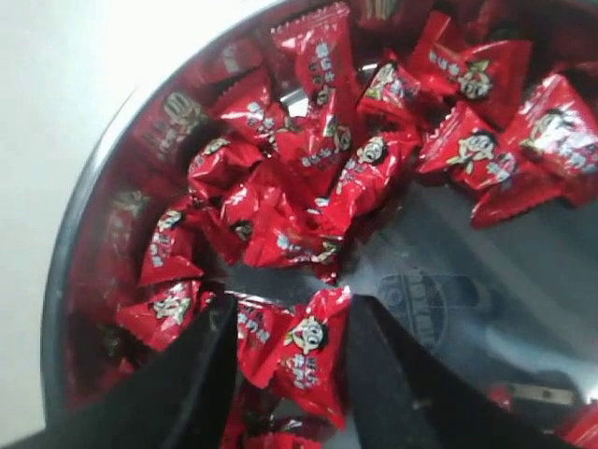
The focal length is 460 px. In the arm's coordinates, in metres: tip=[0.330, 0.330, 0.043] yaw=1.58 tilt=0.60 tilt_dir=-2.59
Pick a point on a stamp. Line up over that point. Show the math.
Stamp: at (420, 310)
Where the gripper would land: (330, 316)
Error right in the picture ≈ 0.028 m
Error up in the picture ≈ 0.002 m
Picture right, in the arm's axes = (cos(yaw), sin(yaw)) = (cos(1.58), sin(1.58)) = (-0.009, 1.000)
Picture up, in the arm's axes = (-sin(yaw), cos(yaw)) = (-1.000, -0.009)
Move = error right · picture right + error up · picture up = 0.028 · (-0.009, 1.000) + 0.002 · (-1.000, -0.009) = (-0.002, 0.028) m
Target = tip + move = (0.330, 0.330) + (-0.002, 0.028) = (0.328, 0.358) m
Length of the move = √((-0.002)² + 0.028²) = 0.028 m
Lined up before moving (within 0.02 m)? 0.028 ≥ 0.02, so no
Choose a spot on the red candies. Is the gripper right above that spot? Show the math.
Red candies: at (301, 347)
Where the gripper would land: (330, 316)
Error right in the picture ≈ -0.009 m
Error up in the picture ≈ -0.010 m
Picture right, in the arm's axes = (cos(yaw), sin(yaw)) = (cos(1.58), sin(1.58)) = (-0.009, 1.000)
Picture up, in the arm's axes = (-sin(yaw), cos(yaw)) = (-1.000, -0.009)
Move = error right · picture right + error up · picture up = -0.009 · (-0.009, 1.000) + (-0.010) · (-1.000, -0.009) = (0.010, -0.009) m
Target = tip + move = (0.330, 0.330) + (0.010, -0.009) = (0.340, 0.321) m
Length of the move = √(0.010² + (-0.009)²) = 0.013 m
Lined up (within 0.02 m)? 0.013 < 0.02, so yes
